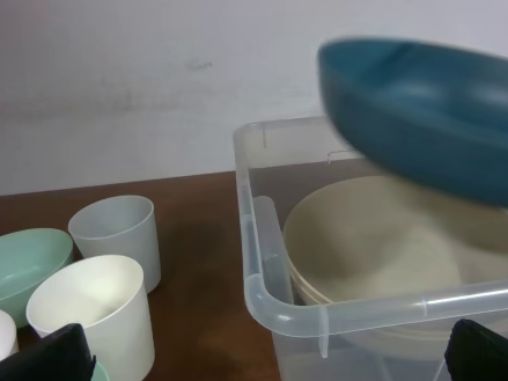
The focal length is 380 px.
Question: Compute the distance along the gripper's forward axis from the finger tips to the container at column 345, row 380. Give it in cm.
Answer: 6.6 cm

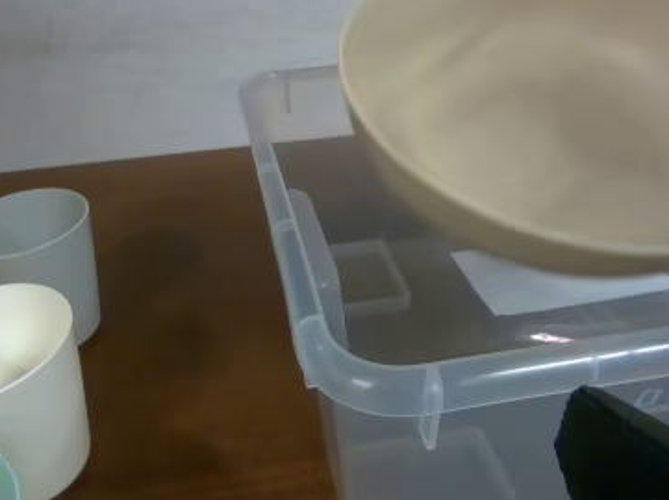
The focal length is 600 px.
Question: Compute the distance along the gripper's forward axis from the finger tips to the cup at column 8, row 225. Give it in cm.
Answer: 25.5 cm

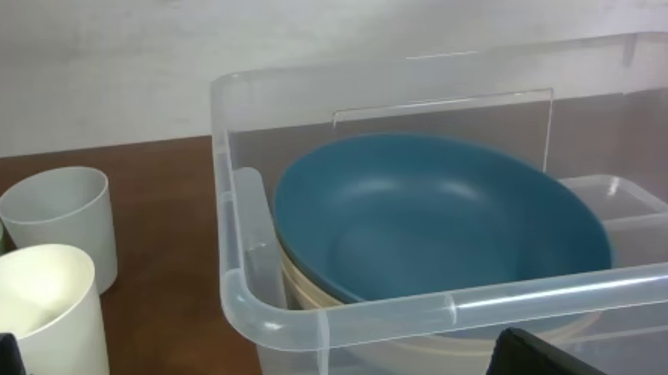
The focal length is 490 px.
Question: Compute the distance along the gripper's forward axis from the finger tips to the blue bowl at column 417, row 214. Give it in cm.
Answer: 25.6 cm

